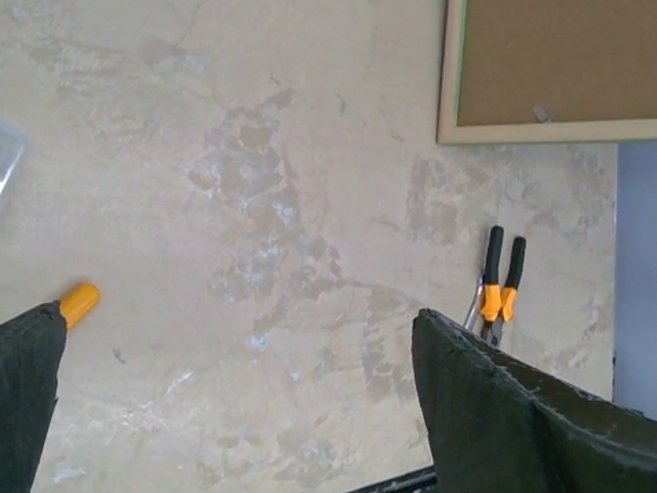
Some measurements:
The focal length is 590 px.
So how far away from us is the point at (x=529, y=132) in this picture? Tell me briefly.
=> Roughly 20.6 inches from the viewpoint.
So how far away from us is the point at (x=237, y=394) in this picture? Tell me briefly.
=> Roughly 17.7 inches from the viewpoint.
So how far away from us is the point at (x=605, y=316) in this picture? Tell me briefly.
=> Roughly 31.5 inches from the viewpoint.
